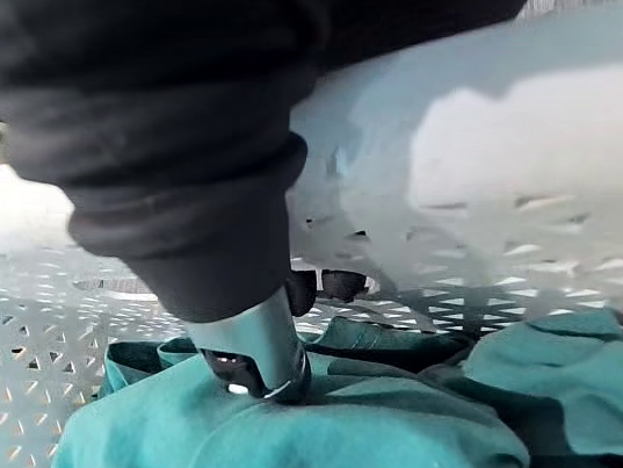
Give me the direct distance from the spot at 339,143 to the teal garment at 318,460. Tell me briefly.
About 2.7 inches apart.
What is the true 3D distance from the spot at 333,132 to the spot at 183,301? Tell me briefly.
About 1.6 inches apart.
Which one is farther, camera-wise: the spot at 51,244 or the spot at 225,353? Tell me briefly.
Farther: the spot at 51,244
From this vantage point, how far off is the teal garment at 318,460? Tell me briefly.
Somewhere near 3.0 inches.
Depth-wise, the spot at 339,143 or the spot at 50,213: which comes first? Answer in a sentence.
The closer one is the spot at 339,143.
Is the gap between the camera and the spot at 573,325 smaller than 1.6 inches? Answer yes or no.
No
